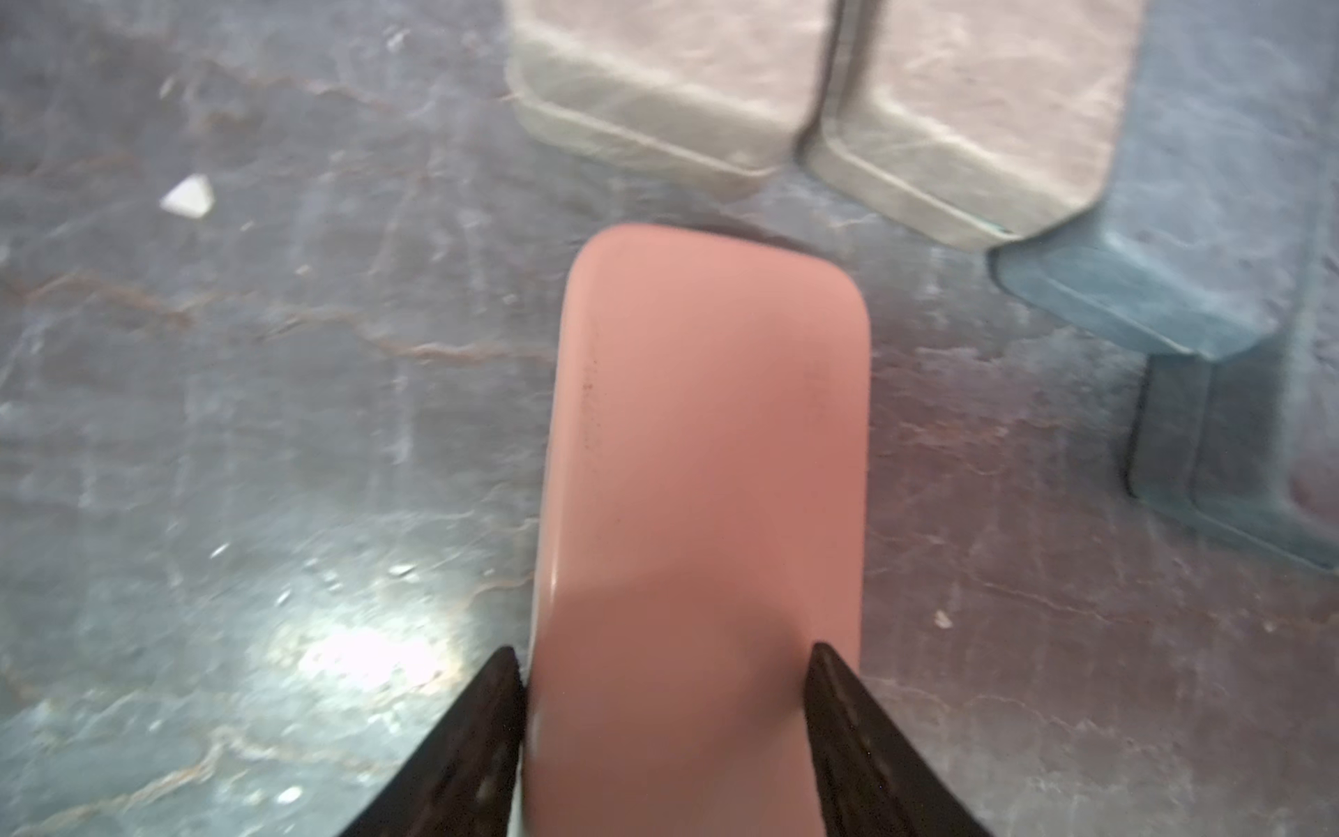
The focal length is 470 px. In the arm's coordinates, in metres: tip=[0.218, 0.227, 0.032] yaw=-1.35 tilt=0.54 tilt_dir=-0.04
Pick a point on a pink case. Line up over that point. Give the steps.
Pink case: at (710, 434)
Going straight down, the gripper lands at: (663, 679)
Gap right in the image ~ 0.008 m
Gap up in the image ~ 0.046 m
Image right, in the arm's axes = (cos(yaw), sin(yaw)) = (cos(-1.35), sin(-1.35)) = (0.219, -0.976)
Image up, in the arm's axes = (-sin(yaw), cos(yaw)) = (0.976, 0.219)
Move = gap right * image right + gap up * image up = 0.008 * (0.219, -0.976) + 0.046 * (0.976, 0.219) = (0.047, 0.002) m
Goal = tip + move = (0.218, 0.227) + (0.047, 0.002) = (0.265, 0.229) m
Length of the move = sqrt(0.047**2 + 0.002**2) = 0.047 m
Lined up already (within 0.02 m)? 0.047 >= 0.02, so no
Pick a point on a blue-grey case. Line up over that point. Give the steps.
Blue-grey case: at (1194, 217)
Going straight down, the gripper lands at: (663, 679)
Gap right in the image ~ 0.134 m
Gap up in the image ~ 0.097 m
Image right, in the arm's axes = (cos(yaw), sin(yaw)) = (cos(-1.35), sin(-1.35)) = (0.219, -0.976)
Image up, in the arm's axes = (-sin(yaw), cos(yaw)) = (0.976, 0.219)
Move = gap right * image right + gap up * image up = 0.134 * (0.219, -0.976) + 0.097 * (0.976, 0.219) = (0.124, -0.110) m
Goal = tip + move = (0.218, 0.227) + (0.124, -0.110) = (0.342, 0.117) m
Length of the move = sqrt(0.124**2 + (-0.110)**2) = 0.166 m
Lined up already (within 0.02 m)? 0.166 >= 0.02, so no
